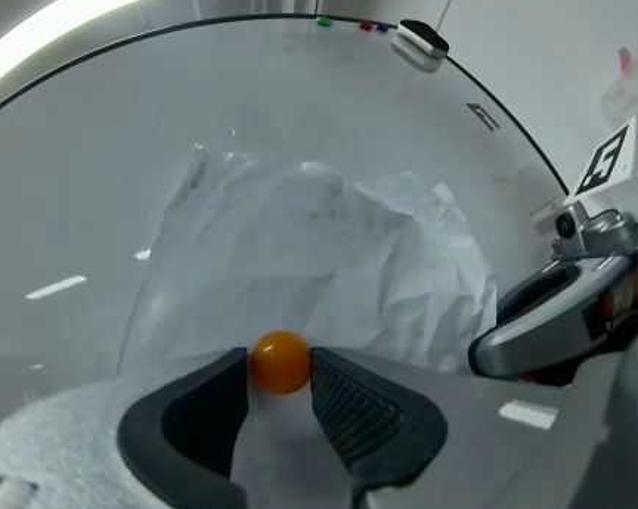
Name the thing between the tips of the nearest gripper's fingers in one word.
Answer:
Ball
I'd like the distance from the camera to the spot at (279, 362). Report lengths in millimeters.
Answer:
100 mm
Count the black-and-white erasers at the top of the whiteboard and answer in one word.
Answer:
One
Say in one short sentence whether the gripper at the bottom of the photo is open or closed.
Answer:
The gripper is partly open, with its fingers closed around an object.
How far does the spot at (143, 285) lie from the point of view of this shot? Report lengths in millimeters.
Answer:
102 mm
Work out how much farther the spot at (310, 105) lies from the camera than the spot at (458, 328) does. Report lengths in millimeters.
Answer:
50 mm
